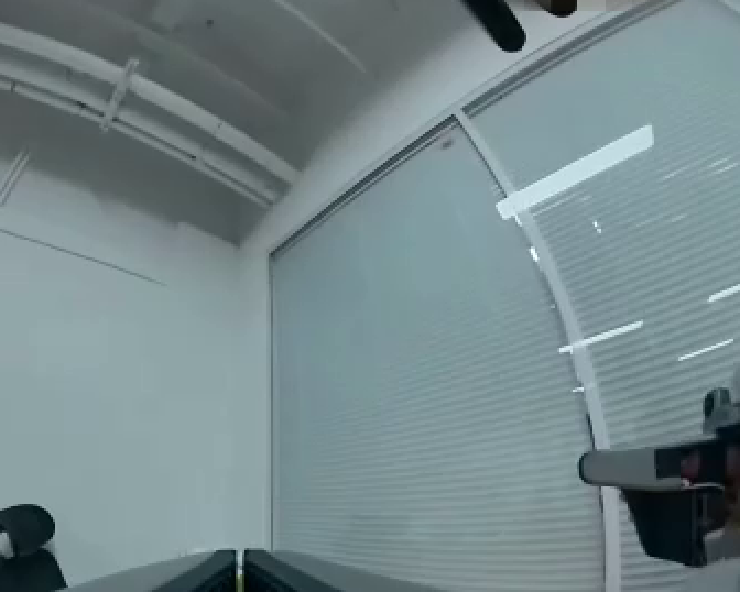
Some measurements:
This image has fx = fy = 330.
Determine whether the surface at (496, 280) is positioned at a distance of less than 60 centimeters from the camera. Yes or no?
no
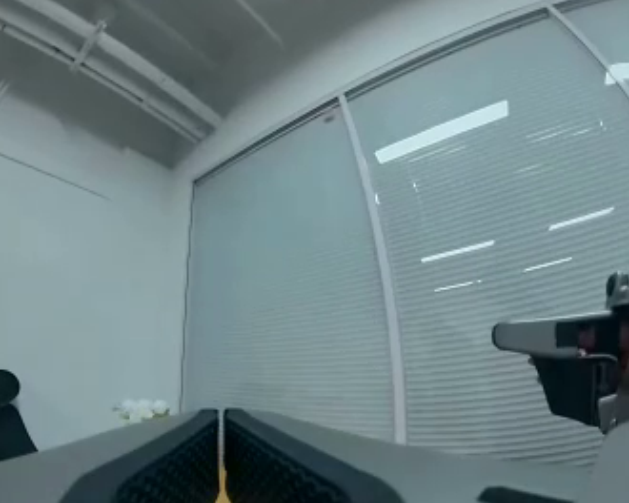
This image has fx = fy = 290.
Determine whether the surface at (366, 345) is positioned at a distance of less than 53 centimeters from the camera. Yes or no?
no
